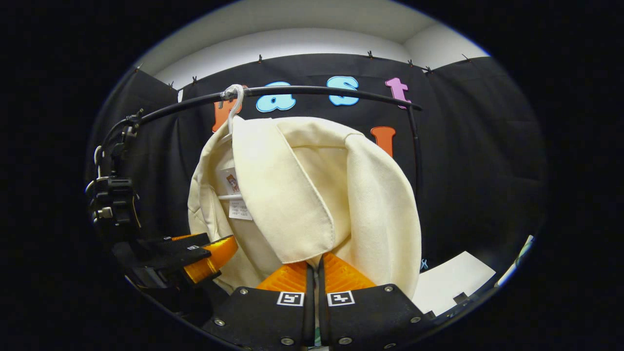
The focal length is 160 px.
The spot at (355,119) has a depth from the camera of 83.5 cm.
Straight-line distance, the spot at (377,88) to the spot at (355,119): 33.6 cm.
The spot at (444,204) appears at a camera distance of 91.9 cm.
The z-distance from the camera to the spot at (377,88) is 80.0 cm.
